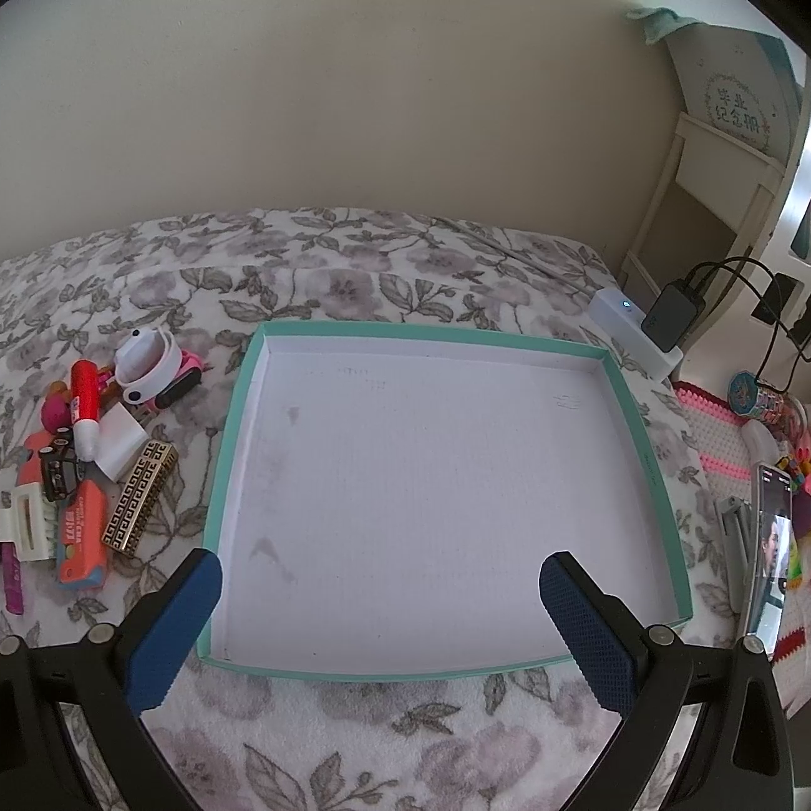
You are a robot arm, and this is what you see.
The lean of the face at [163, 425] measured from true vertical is 90°.
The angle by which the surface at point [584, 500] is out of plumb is 90°.
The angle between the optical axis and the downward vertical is 38°.
